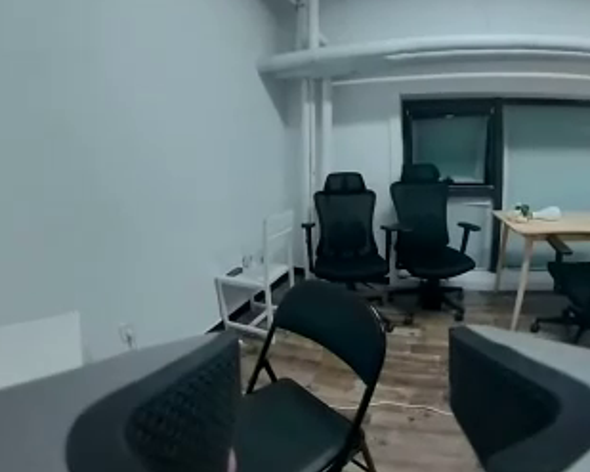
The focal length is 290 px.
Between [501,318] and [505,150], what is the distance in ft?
5.32

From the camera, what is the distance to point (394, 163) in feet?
8.22

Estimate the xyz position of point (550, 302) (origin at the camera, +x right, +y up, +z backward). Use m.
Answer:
(2.133, -0.653, -1.870)

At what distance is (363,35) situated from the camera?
2155 millimetres

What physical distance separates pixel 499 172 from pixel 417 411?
2.31 m

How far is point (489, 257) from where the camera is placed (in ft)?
8.30

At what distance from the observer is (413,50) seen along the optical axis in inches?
68.32

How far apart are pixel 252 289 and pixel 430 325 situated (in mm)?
1464

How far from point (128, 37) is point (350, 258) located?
202.8cm

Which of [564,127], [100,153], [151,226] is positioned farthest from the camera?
[564,127]

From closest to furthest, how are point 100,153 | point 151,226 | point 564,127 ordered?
point 100,153
point 151,226
point 564,127

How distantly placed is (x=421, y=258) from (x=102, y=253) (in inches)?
81.20

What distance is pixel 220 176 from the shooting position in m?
2.03

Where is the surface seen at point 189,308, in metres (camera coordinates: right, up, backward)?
(-0.676, -0.470, -1.845)

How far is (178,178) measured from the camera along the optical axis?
1.68 meters

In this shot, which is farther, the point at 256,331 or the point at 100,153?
the point at 256,331

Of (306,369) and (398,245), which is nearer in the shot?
(306,369)

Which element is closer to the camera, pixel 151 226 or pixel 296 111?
pixel 151 226

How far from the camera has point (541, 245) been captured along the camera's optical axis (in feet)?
7.41

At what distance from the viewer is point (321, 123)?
2508 mm

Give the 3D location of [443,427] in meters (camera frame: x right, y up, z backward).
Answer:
(0.652, -0.923, -1.128)

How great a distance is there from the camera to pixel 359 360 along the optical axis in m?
0.72

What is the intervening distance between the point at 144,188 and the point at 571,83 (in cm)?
355.9
